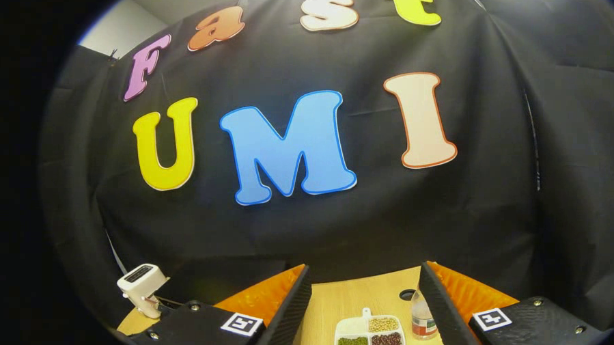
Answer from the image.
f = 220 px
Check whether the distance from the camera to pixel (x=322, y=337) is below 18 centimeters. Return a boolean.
false
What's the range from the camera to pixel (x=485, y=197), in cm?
49.3 centimeters
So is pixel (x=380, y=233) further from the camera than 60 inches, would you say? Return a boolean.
false
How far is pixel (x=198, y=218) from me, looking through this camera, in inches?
24.9 inches
